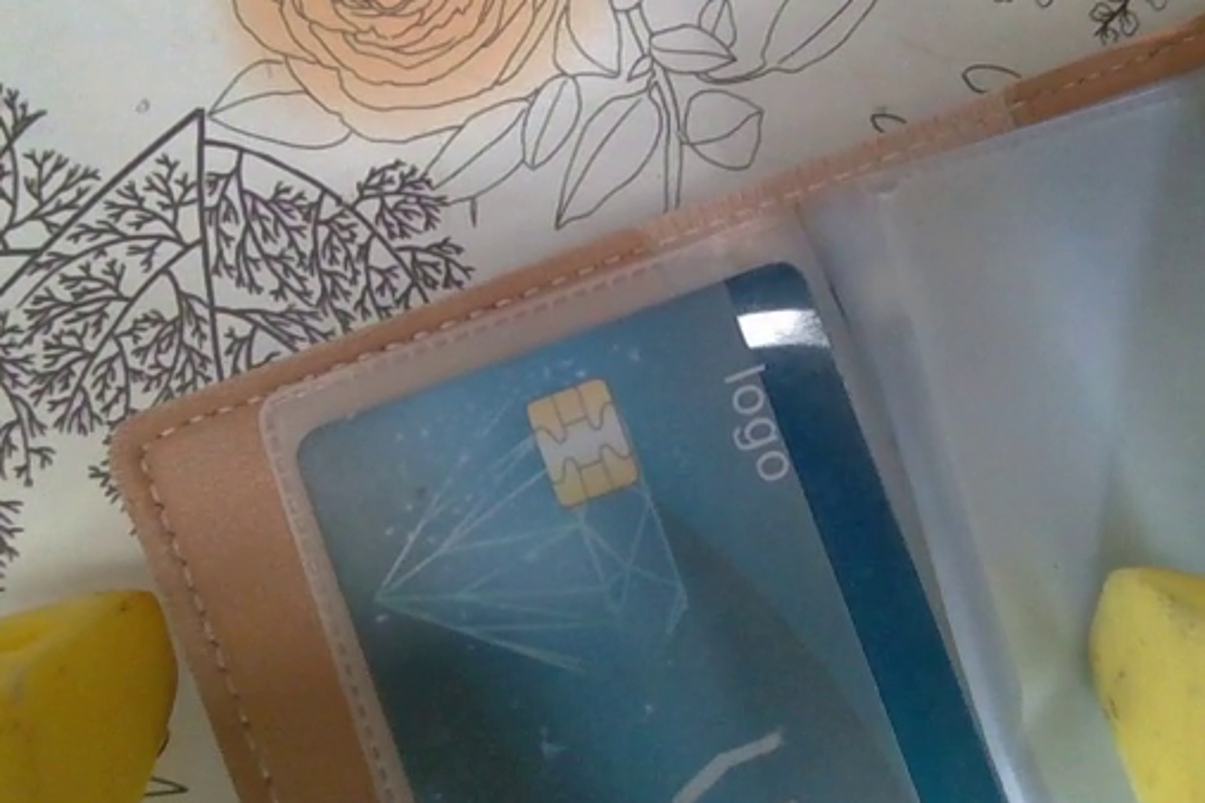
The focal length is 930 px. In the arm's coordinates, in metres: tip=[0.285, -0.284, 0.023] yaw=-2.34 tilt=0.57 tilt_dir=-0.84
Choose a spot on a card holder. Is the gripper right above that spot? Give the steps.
Card holder: pixel (944, 241)
Where the gripper would land: (629, 627)
Error right in the image ≈ 0.034 m
Error up in the image ≈ 0.040 m
Image right, in the arm's axes = (cos(yaw), sin(yaw)) = (cos(-2.34), sin(-2.34)) = (-0.696, -0.718)
Image up, in the arm's axes = (-sin(yaw), cos(yaw)) = (0.718, -0.696)
Move = error right × image right + error up × image up = 0.034 × (-0.696, -0.718) + 0.040 × (0.718, -0.696) = (0.005, -0.052) m
Target = tip + move = (0.285, -0.284) + (0.005, -0.052) = (0.290, -0.336) m
Length of the move = √(0.005² + (-0.052)²) = 0.052 m
Lined up (within 0.02 m)? 0.052 ≥ 0.02, so no
